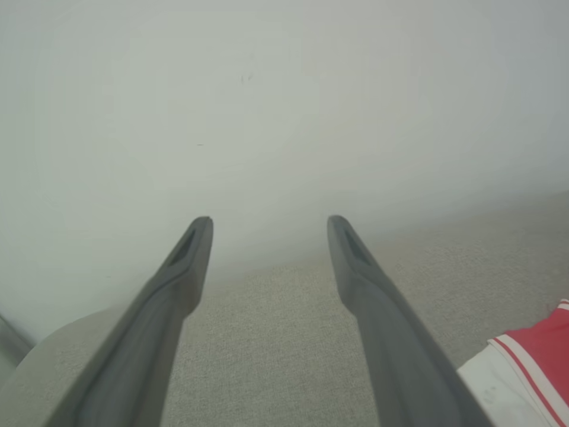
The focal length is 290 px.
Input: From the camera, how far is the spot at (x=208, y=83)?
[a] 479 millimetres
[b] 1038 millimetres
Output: [a]
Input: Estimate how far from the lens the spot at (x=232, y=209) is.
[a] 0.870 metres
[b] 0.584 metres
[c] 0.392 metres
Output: [b]
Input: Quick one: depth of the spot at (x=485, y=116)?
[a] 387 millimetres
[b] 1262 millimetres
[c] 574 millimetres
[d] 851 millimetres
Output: [c]
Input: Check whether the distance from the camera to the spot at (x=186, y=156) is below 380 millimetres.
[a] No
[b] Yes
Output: [a]
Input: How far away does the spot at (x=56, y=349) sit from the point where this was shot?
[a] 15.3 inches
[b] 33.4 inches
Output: [a]
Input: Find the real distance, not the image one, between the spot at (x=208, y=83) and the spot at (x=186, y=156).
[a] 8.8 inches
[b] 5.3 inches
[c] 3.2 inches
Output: [b]
